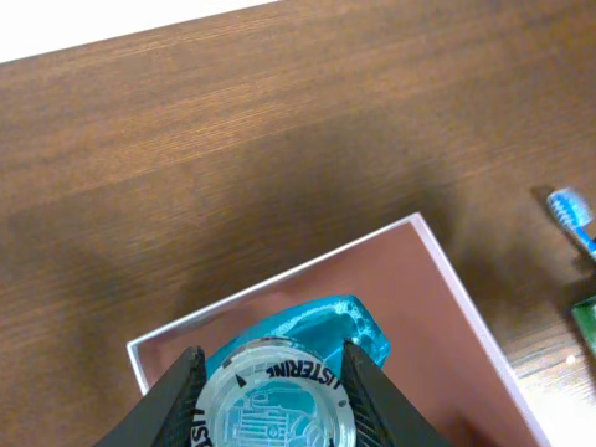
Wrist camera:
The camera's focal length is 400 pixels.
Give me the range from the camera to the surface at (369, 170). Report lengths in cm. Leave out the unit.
37.1
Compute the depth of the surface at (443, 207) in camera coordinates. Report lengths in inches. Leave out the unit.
14.6
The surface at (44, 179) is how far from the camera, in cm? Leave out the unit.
32.5
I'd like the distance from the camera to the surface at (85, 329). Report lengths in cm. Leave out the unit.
29.4
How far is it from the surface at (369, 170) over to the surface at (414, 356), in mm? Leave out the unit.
163
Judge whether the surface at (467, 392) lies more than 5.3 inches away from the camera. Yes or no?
yes
